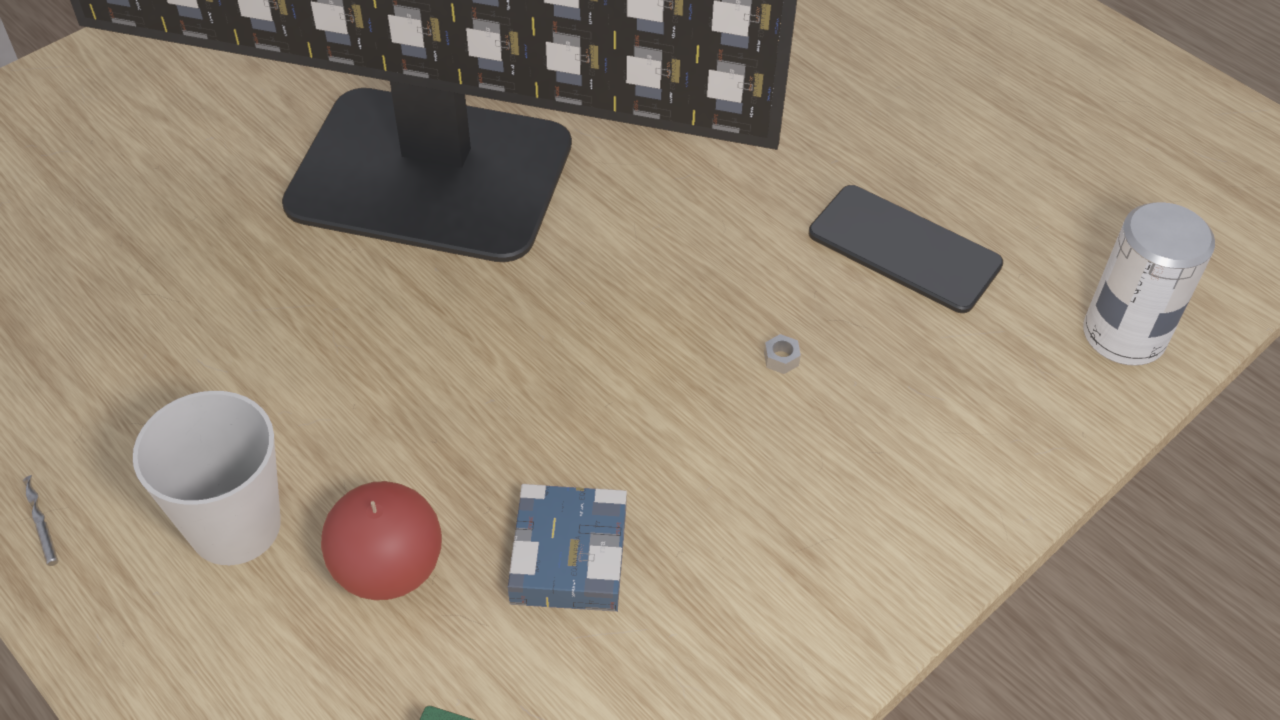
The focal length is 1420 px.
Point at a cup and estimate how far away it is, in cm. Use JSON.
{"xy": [211, 465], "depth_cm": 100.8}
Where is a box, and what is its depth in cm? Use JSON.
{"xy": [568, 548], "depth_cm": 97.9}
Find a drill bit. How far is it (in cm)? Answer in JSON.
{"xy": [40, 524], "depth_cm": 100.5}
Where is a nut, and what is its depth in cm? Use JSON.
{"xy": [782, 346], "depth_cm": 111.8}
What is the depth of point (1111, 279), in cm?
107.4
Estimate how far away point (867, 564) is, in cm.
100.6
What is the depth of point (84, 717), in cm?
92.6
